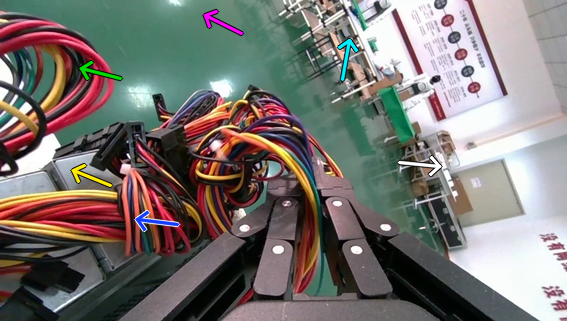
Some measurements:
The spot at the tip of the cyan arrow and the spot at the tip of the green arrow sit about 4.33 m from each other.
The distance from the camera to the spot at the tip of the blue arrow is 0.12 m.
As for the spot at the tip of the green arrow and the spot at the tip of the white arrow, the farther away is the spot at the tip of the white arrow.
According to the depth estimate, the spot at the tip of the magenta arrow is 2.25 m from the camera.
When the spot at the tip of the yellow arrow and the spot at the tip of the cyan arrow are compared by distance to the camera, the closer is the spot at the tip of the yellow arrow.
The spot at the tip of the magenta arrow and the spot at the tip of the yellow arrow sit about 2.46 m from each other.
